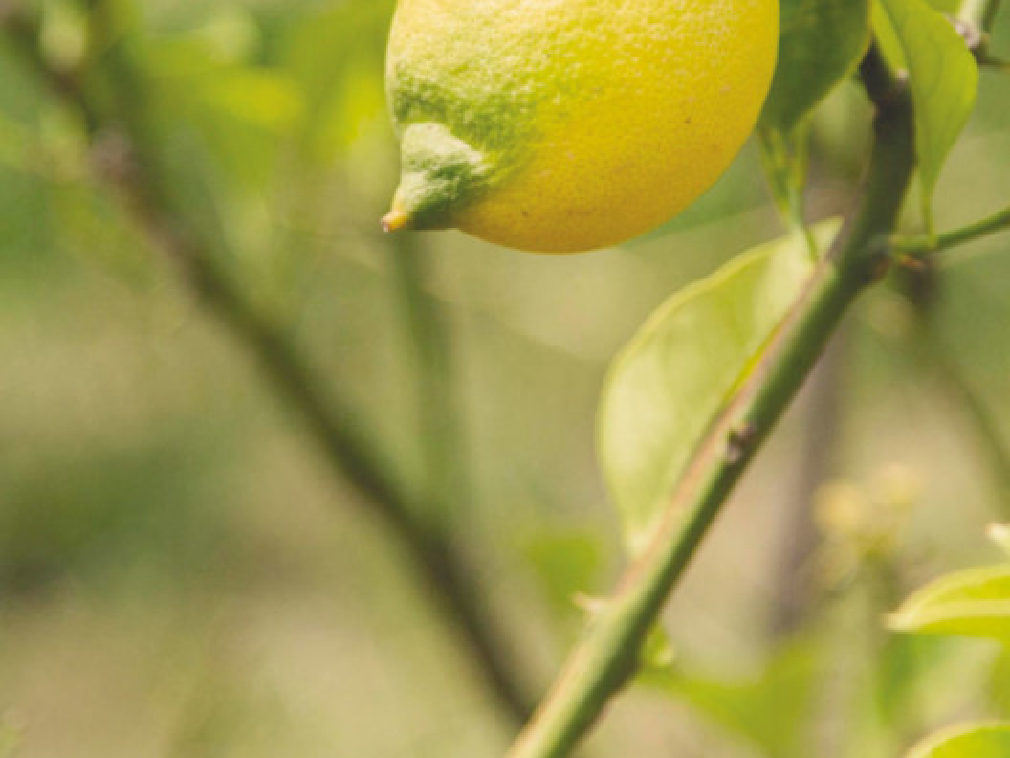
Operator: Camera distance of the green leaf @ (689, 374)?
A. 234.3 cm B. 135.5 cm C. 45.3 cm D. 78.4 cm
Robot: C.
